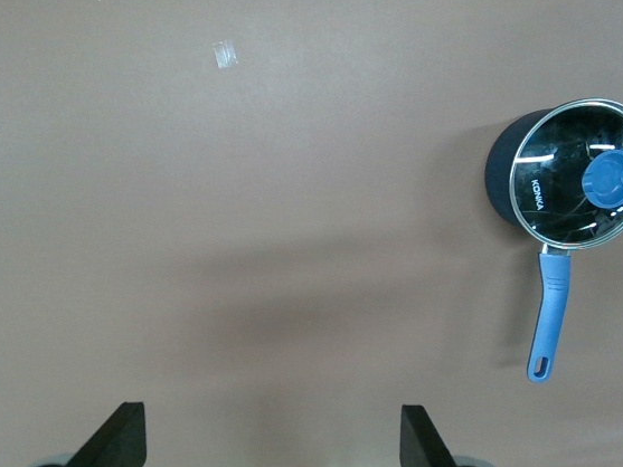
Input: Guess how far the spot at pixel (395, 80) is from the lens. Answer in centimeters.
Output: Approximately 55 centimeters.
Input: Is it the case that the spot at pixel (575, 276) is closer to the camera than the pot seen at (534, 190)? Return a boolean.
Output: False
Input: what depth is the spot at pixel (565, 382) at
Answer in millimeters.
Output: Approximately 648 millimeters.
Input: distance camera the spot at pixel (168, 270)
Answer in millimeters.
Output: Approximately 591 millimeters.
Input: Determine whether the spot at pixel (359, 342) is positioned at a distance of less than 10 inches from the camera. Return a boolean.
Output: False
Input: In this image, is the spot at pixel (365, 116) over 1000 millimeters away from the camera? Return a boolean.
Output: False
